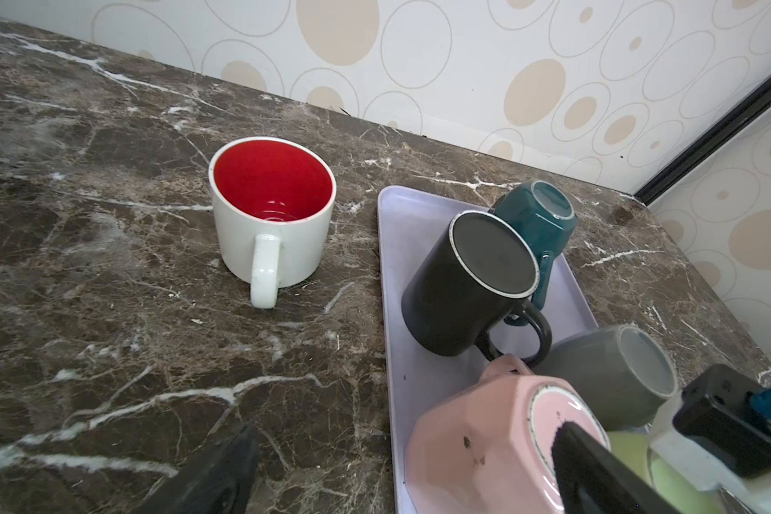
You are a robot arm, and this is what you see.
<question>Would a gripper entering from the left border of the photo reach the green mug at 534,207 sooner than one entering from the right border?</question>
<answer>no</answer>
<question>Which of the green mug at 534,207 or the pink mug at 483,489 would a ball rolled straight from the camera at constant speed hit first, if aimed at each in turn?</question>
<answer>the pink mug</answer>
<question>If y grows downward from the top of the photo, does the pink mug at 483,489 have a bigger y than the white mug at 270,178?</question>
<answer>yes</answer>
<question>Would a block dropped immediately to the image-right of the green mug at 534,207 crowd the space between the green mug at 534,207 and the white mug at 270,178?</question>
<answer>no</answer>
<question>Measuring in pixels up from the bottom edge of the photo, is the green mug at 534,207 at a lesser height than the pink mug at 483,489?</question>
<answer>no</answer>
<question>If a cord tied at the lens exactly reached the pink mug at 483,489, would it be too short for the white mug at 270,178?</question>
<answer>yes</answer>
